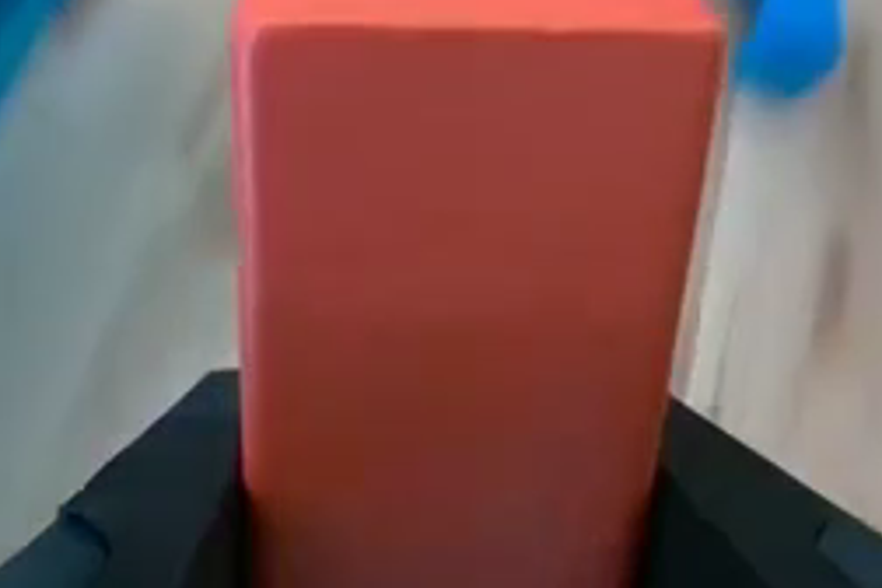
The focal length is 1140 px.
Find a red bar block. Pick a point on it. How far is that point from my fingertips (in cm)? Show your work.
Where the fingertips would meet: pixel (420, 433), depth ≈ 11.0 cm
Red bar block: pixel (474, 61), depth ≈ 7.1 cm
Forward = object depth - fingertip depth = 7.1 - 11.0 = -3.9 cm
Right of the fingertips ≈ 0.0 cm
Down from the fingertips ≈ -3.0 cm
Total distance = sqrt(forward^2 + right^2 + down^2) = sqrt((-3.9)^2 + 0.0^2 + (-3.0)^2) = 4.9 cm
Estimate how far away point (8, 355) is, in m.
0.301
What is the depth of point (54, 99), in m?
0.340
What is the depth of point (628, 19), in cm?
7.2
